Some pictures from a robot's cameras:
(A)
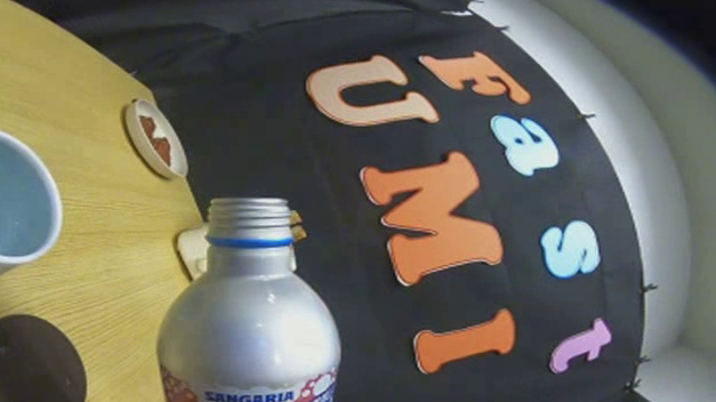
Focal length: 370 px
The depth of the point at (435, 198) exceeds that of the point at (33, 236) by 0.855 m.
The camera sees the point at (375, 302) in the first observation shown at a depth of 0.887 m.
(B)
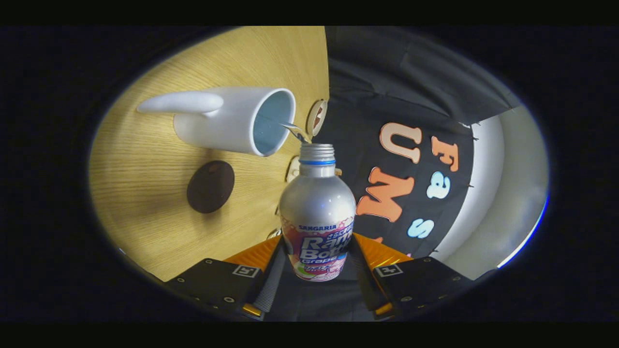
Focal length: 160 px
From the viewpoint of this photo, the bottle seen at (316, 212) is 0.105 m away.
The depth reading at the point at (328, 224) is 0.107 m.
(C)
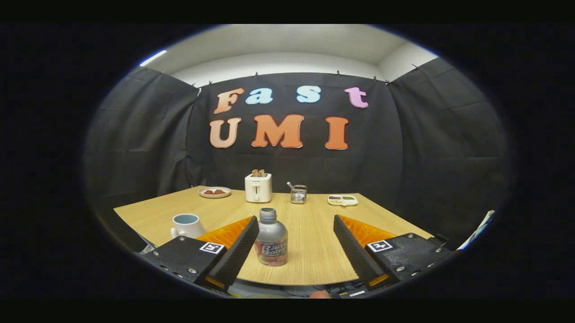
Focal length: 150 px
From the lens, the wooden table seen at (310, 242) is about 0.377 m away.
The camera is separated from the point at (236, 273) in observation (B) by 0.062 m.
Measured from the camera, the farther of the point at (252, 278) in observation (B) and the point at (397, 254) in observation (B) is the point at (397, 254) in observation (B).
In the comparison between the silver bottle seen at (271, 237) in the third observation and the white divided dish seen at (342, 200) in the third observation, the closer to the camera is the silver bottle.
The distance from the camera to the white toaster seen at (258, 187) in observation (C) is 0.784 m.
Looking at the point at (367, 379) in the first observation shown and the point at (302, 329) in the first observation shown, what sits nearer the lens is the point at (302, 329) in the first observation shown.
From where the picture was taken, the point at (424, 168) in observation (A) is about 0.997 m away.
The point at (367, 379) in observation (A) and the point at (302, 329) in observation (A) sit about 0.854 m from each other.
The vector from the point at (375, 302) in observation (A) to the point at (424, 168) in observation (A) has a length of 0.425 m.
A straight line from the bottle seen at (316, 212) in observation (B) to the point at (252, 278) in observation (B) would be 0.066 m long.
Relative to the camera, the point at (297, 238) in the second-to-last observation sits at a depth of 0.115 m.
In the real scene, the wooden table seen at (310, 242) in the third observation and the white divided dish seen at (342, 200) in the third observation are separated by 0.465 m, point to point.
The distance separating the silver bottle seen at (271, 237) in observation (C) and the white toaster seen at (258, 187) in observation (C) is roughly 0.571 m.
